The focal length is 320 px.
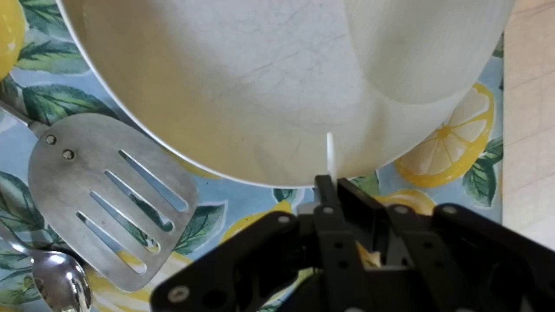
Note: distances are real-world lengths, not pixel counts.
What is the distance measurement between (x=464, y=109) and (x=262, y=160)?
0.15 meters

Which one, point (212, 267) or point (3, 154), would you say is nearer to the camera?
point (212, 267)

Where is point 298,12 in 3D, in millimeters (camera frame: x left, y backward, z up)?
(-10, -171, 78)

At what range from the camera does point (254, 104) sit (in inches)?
7.07

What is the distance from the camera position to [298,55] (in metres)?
0.18

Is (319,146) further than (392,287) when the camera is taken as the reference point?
Yes

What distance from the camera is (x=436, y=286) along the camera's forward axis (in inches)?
3.19

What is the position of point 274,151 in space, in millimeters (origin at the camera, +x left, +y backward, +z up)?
(3, -184, 4)

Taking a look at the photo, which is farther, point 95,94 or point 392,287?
point 95,94

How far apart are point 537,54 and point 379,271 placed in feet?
0.72

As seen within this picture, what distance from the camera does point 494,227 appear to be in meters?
0.11

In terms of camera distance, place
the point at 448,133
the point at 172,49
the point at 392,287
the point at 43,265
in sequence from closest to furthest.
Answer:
the point at 392,287
the point at 172,49
the point at 43,265
the point at 448,133

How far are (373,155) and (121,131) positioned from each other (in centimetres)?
14.2

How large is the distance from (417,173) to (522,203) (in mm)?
111

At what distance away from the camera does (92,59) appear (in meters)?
0.14

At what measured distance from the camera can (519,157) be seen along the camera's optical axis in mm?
251

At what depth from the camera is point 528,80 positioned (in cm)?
22.7

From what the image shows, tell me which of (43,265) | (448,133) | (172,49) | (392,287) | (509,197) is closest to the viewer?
(392,287)

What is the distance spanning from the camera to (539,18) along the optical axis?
0.692 ft

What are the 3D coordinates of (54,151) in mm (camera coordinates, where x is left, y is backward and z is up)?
(119, -167, 4)

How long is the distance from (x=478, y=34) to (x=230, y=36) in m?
0.14

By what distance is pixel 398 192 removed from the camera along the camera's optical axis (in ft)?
0.78

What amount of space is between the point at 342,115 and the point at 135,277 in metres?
0.15
